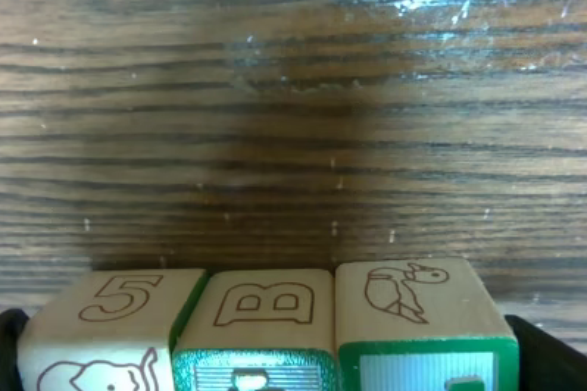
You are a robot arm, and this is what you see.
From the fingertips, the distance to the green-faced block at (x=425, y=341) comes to 0.031 m.
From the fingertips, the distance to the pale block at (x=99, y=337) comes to 0.033 m.
